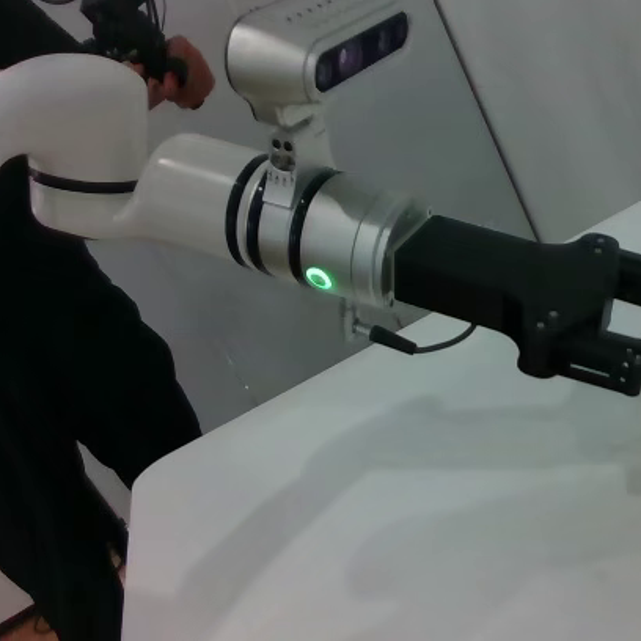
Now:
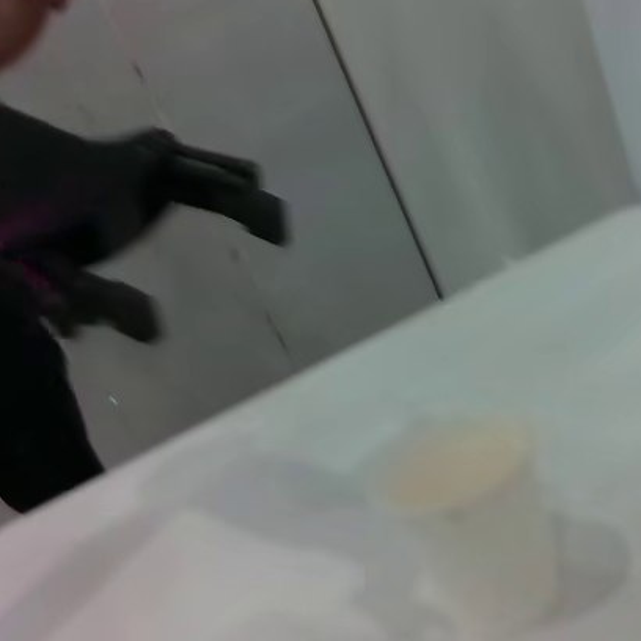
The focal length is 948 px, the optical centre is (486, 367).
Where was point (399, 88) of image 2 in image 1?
[518, 71]
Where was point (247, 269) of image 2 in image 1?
hidden
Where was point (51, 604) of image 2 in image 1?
[212, 514]
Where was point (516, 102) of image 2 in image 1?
[638, 70]
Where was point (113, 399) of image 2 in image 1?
[247, 386]
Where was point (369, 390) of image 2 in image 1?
hidden
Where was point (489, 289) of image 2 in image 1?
[621, 229]
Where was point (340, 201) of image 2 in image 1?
[459, 190]
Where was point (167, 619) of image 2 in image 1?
[322, 520]
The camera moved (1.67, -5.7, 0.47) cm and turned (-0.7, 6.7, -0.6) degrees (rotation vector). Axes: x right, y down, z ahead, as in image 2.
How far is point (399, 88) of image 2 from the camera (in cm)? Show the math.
Match in image 1: (518, 71)
Lens distortion: small
With the camera's turn undone = (518, 71) rotated by (0.7, -6.7, 0.6) degrees = (410, 57)
Shift in y = 57 - 88 = -31 px
Pixels from centre = 57 - 367 = -310 px
Depth = (focal length * move down - pixels from centre * move ahead) / shift = (948 * (-5.7) - (-310) * 0.47) / (-31) = (-5403.6 - (-145.7)) / (-31) = -5257.9 / (-31) = 169.6 cm
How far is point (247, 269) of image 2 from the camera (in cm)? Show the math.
Match in image 1: hidden, so can't triangulate
Depth ≈ 205.2 cm
